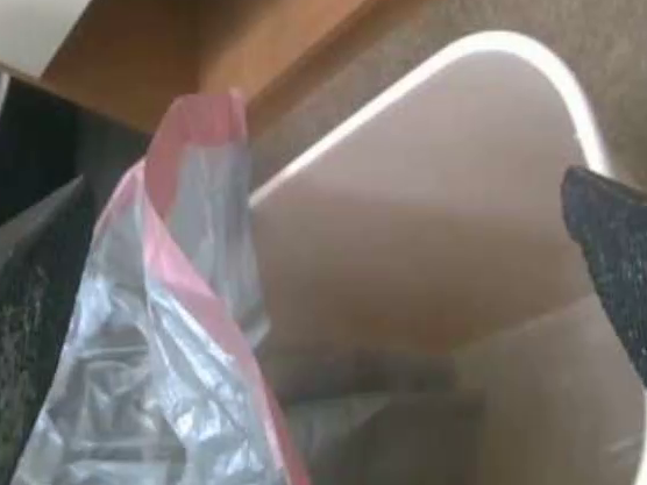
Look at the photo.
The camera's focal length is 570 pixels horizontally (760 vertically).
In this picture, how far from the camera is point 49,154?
70.1 cm.
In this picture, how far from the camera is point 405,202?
30.5 cm.
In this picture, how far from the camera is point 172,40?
74.3 cm.
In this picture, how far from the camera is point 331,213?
30.4 cm.
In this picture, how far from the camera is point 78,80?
62.3 cm.
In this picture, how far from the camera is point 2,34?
52.5 cm.
